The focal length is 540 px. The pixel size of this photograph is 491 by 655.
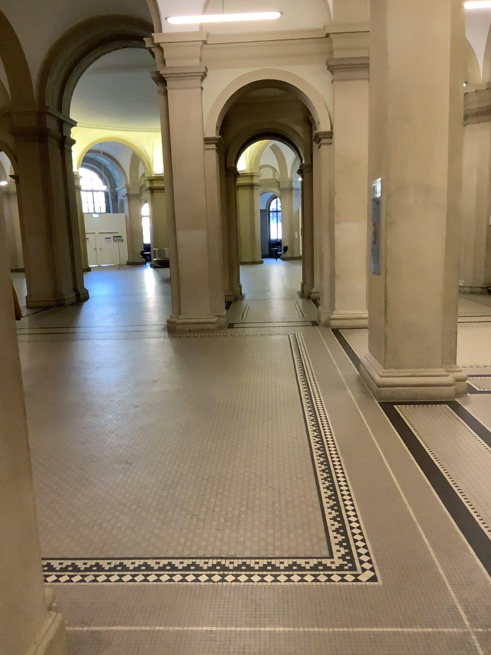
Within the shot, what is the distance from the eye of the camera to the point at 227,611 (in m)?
2.34

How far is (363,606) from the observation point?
234 cm

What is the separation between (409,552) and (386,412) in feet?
6.97

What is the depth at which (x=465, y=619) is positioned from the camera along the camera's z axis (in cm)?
225

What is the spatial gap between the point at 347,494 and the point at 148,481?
51.1 inches

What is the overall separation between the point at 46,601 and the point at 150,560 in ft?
2.44

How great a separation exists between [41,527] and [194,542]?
2.92 ft

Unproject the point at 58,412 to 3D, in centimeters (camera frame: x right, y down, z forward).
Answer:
(-170, 84, 498)

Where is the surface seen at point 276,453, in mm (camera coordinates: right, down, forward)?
(234, 974, 3994)

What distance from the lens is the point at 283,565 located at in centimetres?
264

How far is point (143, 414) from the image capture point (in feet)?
16.0

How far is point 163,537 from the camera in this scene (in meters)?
2.92

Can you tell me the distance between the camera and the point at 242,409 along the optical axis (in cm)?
495

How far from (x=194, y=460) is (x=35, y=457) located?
1.17m

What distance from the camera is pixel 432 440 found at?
4094 millimetres

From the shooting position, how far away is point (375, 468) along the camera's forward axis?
144 inches

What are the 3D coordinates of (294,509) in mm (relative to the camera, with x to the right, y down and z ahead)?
(290, 1101, 3170)
